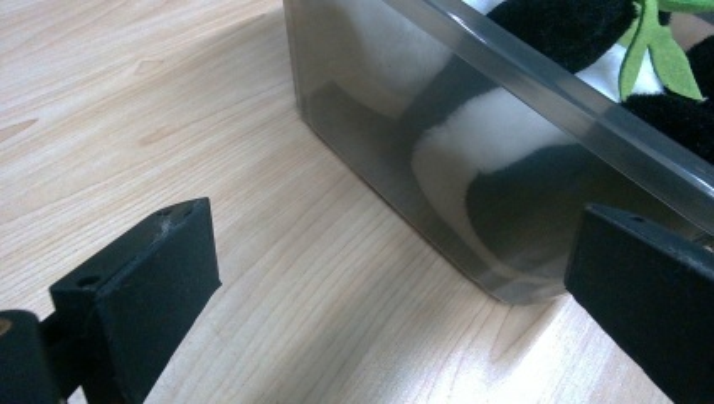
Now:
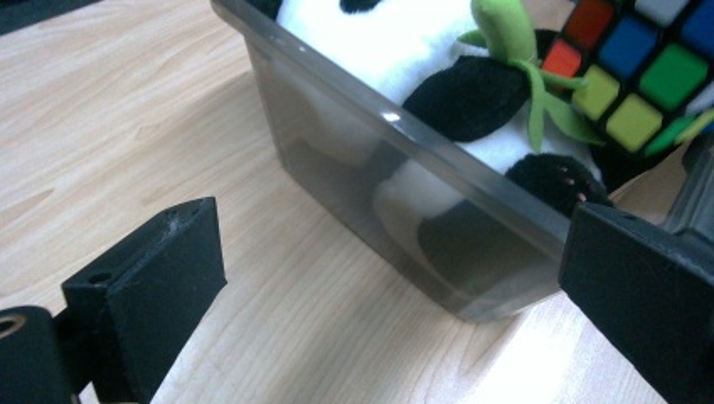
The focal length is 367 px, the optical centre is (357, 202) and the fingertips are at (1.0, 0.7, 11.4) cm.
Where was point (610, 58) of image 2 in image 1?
out of view
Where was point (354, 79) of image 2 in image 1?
out of view
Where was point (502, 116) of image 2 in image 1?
[593, 52]
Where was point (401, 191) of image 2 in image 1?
[456, 137]
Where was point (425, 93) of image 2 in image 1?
[508, 10]
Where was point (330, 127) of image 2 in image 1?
[375, 57]
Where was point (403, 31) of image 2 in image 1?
out of view
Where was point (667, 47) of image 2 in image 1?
out of view
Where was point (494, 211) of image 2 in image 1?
[606, 151]
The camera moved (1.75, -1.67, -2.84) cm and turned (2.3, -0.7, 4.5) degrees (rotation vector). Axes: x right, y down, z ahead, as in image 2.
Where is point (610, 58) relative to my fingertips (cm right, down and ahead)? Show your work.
Match in image 1: out of view, so can't triangulate
Estimated depth: about 14.0 cm
Right of the camera: about 9.8 cm
Down from the camera: about -5.6 cm
Offset = (right, down, depth) - fingertips = (9.8, -5.6, 14.0) - (1.0, 0.7, 11.4) = (8.8, -6.3, 2.6) cm
Would the fingertips close on that exact spot? no
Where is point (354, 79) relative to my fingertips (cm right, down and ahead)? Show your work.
Match in image 1: out of view, so can't triangulate
Estimated depth: about 13.9 cm
Right of the camera = (x - centre x) * depth / focal length = (354 - 357) * 13.9 / 367 = -0.1 cm
Down from the camera = (y - centre y) * depth / focal length = (79 - 202) * 13.9 / 367 = -4.7 cm
Offset = (right, down, depth) - fingertips = (-0.1, -4.7, 13.9) - (1.0, 0.7, 11.4) = (-1.1, -5.4, 2.5) cm
Would the fingertips close on that exact spot? no
